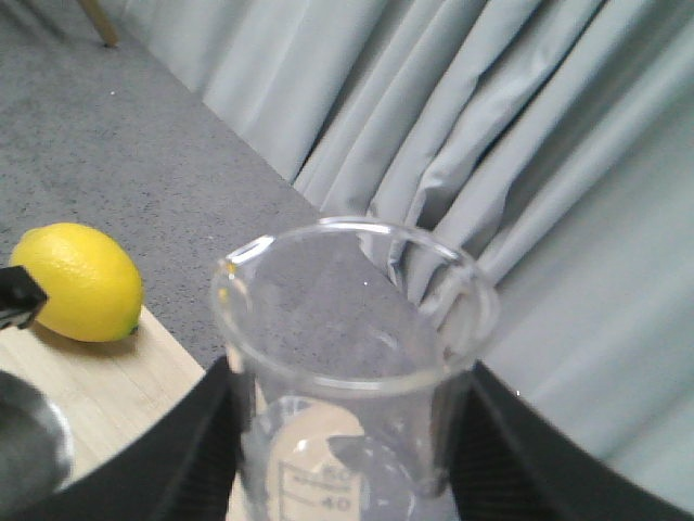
**Question:** How far into the scene is point column 17, row 449, counting from the camera? Roughly is fine.
**Answer:** 123 millimetres.

**Question:** How much deeper does point column 604, row 450 sit in the image than point column 248, row 444? Roughly is fine.
**Answer:** 507 millimetres.

**Question:** the depth at point column 205, row 172? Roughly is fine.
**Answer:** 628 millimetres.

**Question:** distance camera point column 518, row 159
Roughly is fine.
**Answer:** 544 millimetres.

**Question:** how about point column 285, row 68, is it farther than 1000 millimetres from the camera
Write 1 for yes and 0 for no.
**Answer:** 0

**Question:** the depth at point column 655, row 428? Roughly is fine.
**Answer:** 575 millimetres.

**Question:** Report the point-to-point distance between point column 518, row 159 and point column 604, row 450. Roughly is fine.
**Answer:** 341 millimetres.

